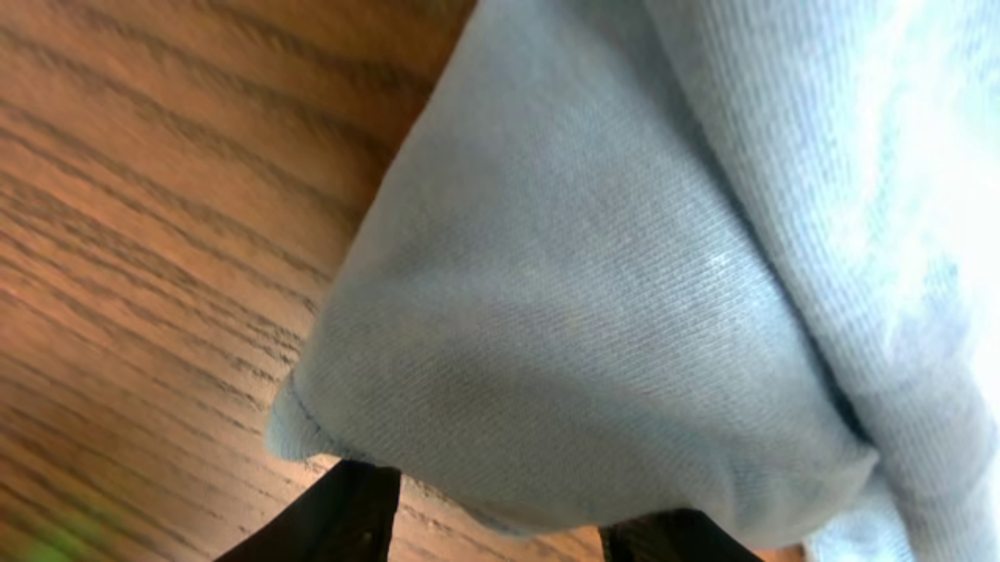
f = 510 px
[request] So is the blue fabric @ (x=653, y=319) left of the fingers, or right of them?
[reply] Right, as far as I can tell.
